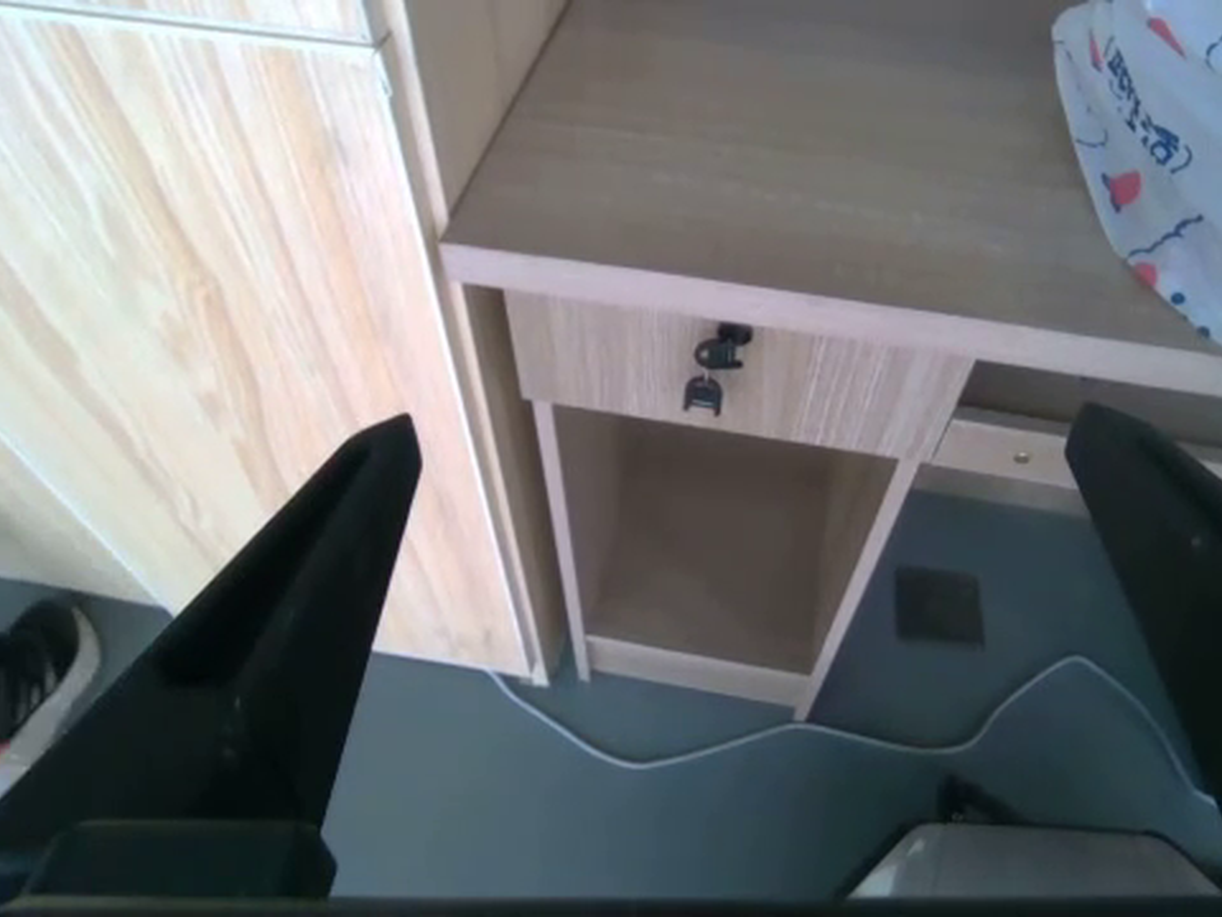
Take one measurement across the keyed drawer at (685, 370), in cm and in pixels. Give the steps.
True size ≈ 28.3 cm
Edge pixels: (516, 344), (944, 410)
Size in pixels = √((944 − 516)² + (410 − 344)²) = 433 px
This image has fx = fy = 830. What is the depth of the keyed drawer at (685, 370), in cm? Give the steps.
Distance = focal length × true size ÷ size in pixels = 830 × 28.3 ÷ 433 = 54.2 cm
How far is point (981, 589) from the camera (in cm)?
117.1
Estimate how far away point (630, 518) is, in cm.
108.1
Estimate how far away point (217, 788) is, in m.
0.076
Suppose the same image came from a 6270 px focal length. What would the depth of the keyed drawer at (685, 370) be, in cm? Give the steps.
Distance = focal length × true size ÷ size in pixels = 6270 × 28.3 ÷ 433 = 409.8 cm
